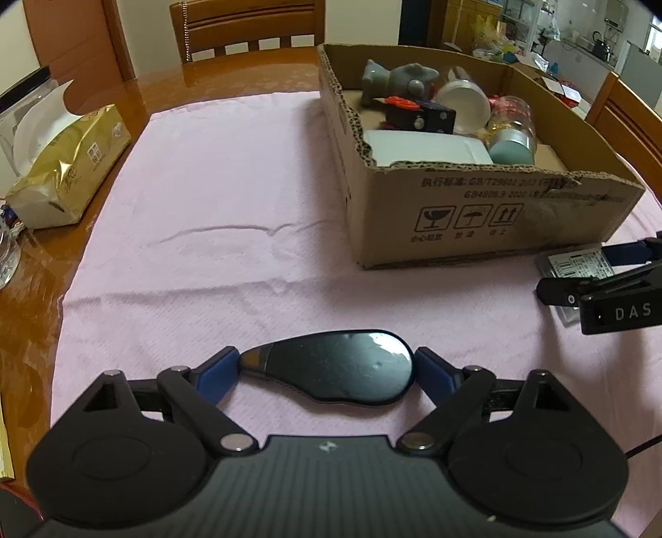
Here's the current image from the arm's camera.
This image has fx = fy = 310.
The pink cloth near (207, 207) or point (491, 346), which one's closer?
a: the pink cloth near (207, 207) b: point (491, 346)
b

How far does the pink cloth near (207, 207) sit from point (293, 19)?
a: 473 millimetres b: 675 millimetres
b

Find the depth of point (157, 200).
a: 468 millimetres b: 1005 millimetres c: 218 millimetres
c

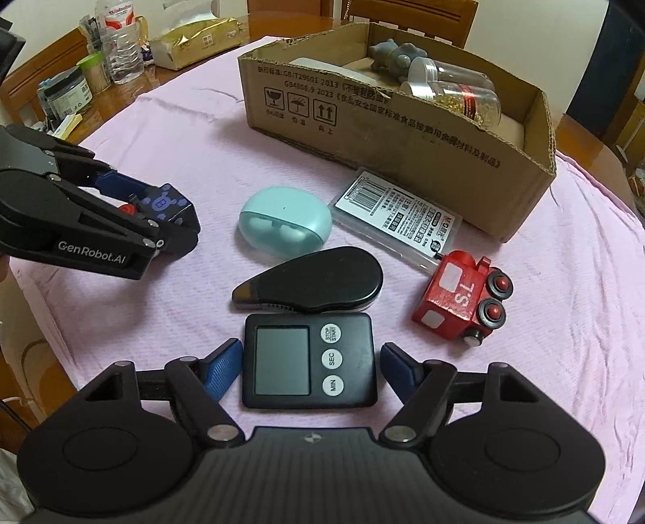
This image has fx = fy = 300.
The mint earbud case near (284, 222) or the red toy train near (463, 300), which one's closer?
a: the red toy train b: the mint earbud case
a

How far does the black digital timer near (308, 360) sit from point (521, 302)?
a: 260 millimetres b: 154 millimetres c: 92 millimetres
b

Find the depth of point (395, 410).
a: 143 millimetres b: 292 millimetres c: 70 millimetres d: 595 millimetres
a

